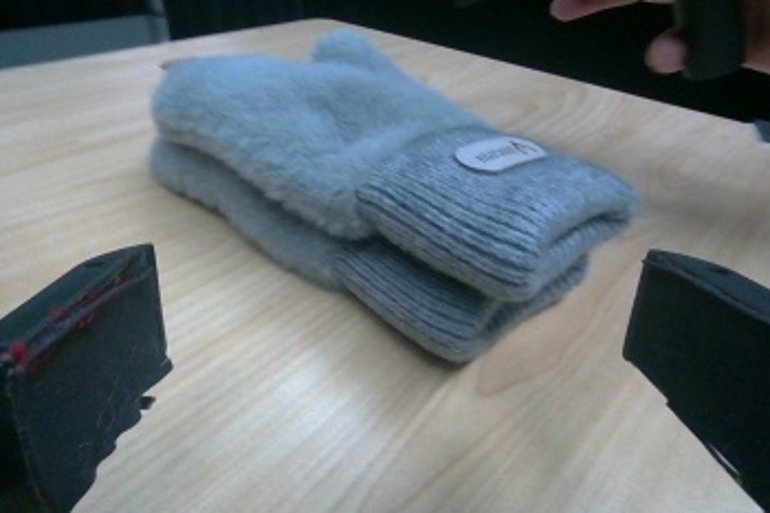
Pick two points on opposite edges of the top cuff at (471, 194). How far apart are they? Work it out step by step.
Physical span ≈ 7.1 cm
Edge pixels: (394, 154), (584, 252)
Span in pixels = √((584 - 394)² + (252 - 154)²) = 214 px
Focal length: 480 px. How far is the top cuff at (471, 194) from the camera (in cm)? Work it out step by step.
Depth = focal length · physical span / span in pixels = 480 · 7.1 / 214 = 15.9 cm
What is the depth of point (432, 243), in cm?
14.3
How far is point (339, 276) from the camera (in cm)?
18.3
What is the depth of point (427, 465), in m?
0.134
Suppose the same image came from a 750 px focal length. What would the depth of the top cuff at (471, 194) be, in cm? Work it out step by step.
Depth = focal length · physical span / span in pixels = 750 · 7.1 / 214 = 24.9 cm
